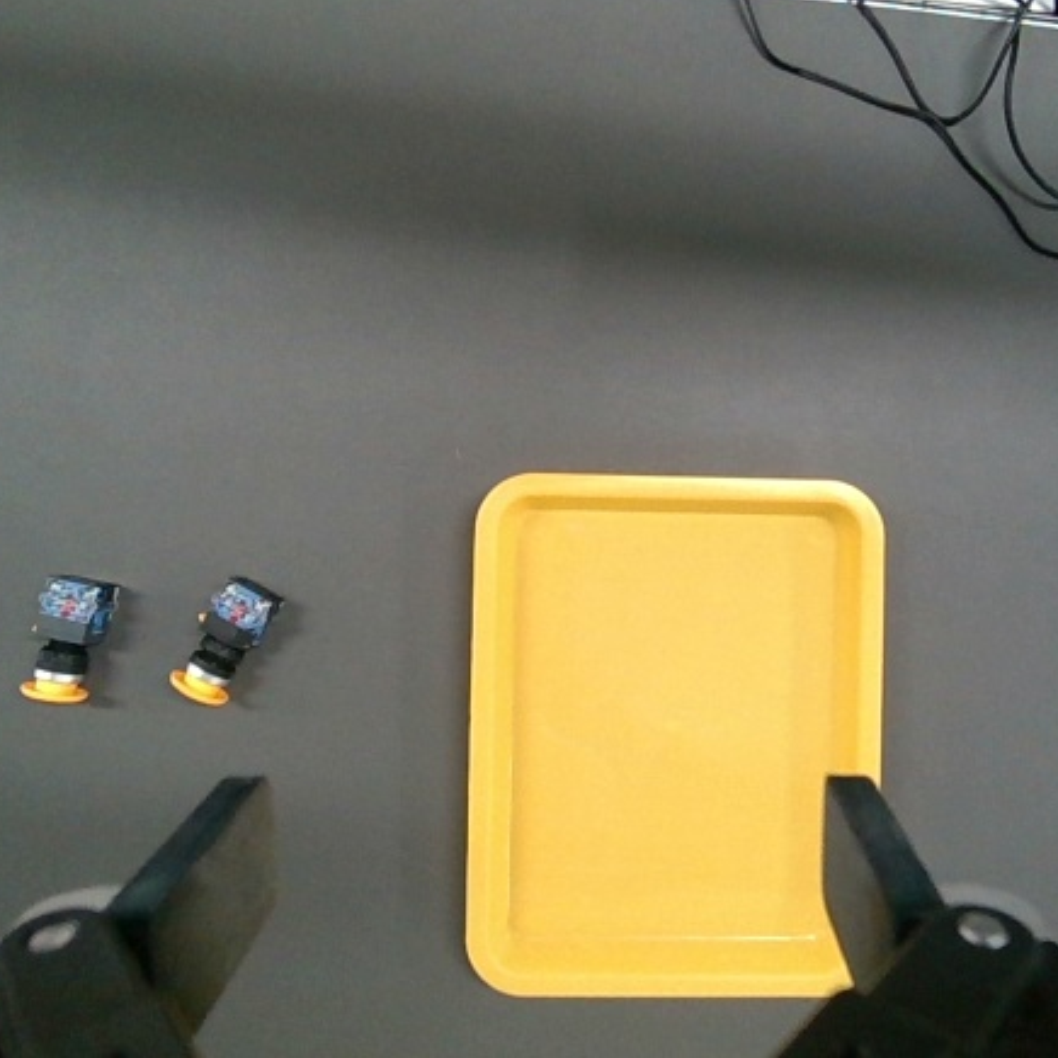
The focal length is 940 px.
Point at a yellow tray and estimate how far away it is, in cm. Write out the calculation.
Position in the image: (678, 632)
Edges: (669, 992), (681, 478)
Span in pixels = √((681 - 669)² + (992 - 478)²) = 514 px
Actual span ≈ 33.2 cm
Distance = focal length · actual span / span in pixels = 940 · 33.2 / 514 = 60.7 cm
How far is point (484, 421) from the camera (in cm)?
63.4
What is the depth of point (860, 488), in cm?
63.8
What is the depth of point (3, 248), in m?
0.631
